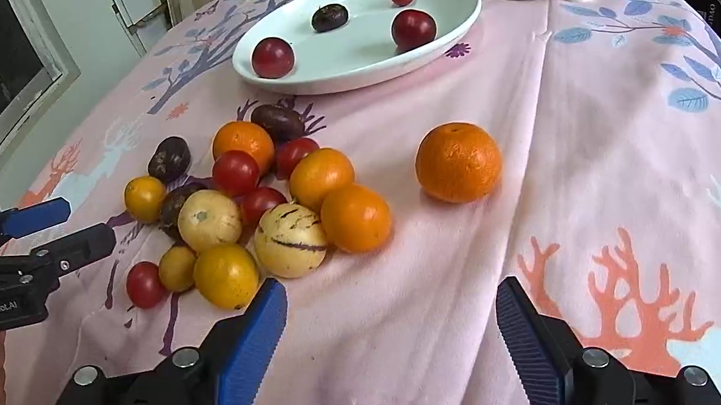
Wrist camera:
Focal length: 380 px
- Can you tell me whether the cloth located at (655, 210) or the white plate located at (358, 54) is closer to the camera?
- the cloth
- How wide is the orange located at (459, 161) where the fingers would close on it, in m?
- about 0.046 m
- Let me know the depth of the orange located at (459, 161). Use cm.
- about 18.5 cm
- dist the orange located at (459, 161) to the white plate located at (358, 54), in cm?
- about 19.8 cm
